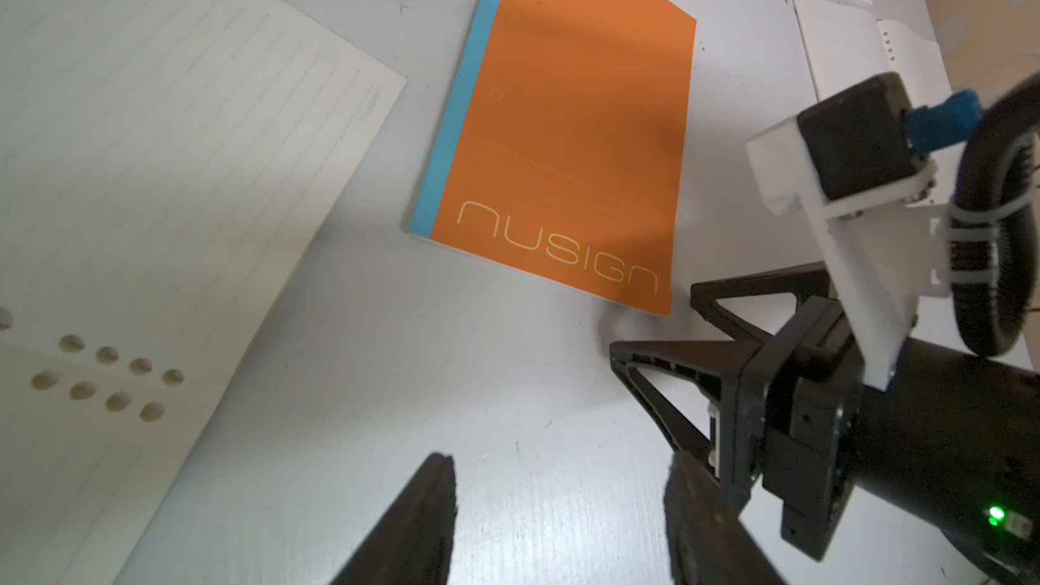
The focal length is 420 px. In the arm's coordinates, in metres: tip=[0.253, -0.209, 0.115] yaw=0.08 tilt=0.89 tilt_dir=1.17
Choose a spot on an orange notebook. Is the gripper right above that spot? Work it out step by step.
Orange notebook: pixel (553, 173)
Spot straight below the gripper: (446, 424)
Gap right in the image ≈ 0.049 m
Gap up in the image ≈ 0.118 m
Image right, in the arm's axes = (cos(yaw), sin(yaw)) = (cos(0.08), sin(0.08)) = (0.997, 0.080)
Image up, in the arm's axes = (-sin(yaw), cos(yaw)) = (-0.080, 0.997)
Move = gap right × image right + gap up × image up = 0.049 × (0.997, 0.080) + 0.118 × (-0.080, 0.997) = (0.039, 0.122) m
Target = tip + move = (0.253, -0.209) + (0.039, 0.122) = (0.292, -0.087) m
Length of the move = √(0.039² + 0.122²) = 0.128 m
Lined up (within 0.02 m)? 0.128 ≥ 0.02, so no
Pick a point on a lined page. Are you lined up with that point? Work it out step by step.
Lined page: pixel (173, 118)
Spot straight below the gripper: (446, 424)
Gap right in the image ≈ -0.112 m
Gap up in the image ≈ 0.108 m
Image right, in the arm's axes = (cos(yaw), sin(yaw)) = (cos(0.08), sin(0.08)) = (0.997, 0.080)
Image up, in the arm's axes = (-sin(yaw), cos(yaw)) = (-0.080, 0.997)
Move = gap right × image right + gap up × image up = -0.112 × (0.997, 0.080) + 0.108 × (-0.080, 0.997) = (-0.120, 0.099) m
Target = tip + move = (0.253, -0.209) + (-0.120, 0.099) = (0.133, -0.110) m
Length of the move = √((-0.120)² + 0.099²) = 0.156 m
Lined up (within 0.02 m)? 0.156 ≥ 0.02, so no
